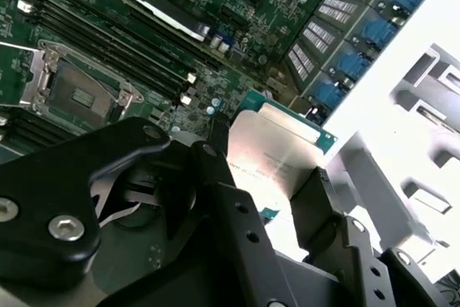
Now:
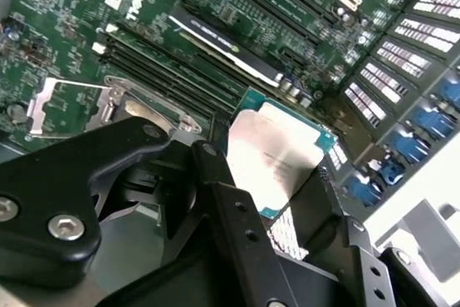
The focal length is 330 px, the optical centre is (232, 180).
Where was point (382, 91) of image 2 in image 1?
[315, 44]
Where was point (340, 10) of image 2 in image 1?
out of view
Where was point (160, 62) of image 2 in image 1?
[92, 23]
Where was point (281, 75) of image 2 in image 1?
[206, 28]
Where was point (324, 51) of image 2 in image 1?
[265, 11]
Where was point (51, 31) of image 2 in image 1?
out of view
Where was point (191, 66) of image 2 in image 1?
[126, 28]
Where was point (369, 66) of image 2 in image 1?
[310, 25]
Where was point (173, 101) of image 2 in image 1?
[112, 67]
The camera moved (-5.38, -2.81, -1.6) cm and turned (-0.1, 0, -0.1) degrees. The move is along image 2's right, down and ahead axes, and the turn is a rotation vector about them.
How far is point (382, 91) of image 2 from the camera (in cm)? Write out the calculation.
Match in image 1: (315, 44)
Lens distortion: small
Corrected for the turn = (315, 44) rotated by (0.1, 0, 0.1) degrees = (315, 43)
Shift in x = 315 - 382 = -67 px
Pixels from centre = 315 - 232 = 83 px
Depth = (focal length * move right - pixels from centre * move ahead) / shift = (330 * (-5.38) - 83 * (-1.6)) / (-67) = (-1775.4 - (-132.8)) / (-67) = -1642.6 / (-67) = 24.5 cm
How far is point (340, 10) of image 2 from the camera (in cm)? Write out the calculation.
Match in image 1: out of view, so can't triangulate
Depth: about 26.1 cm
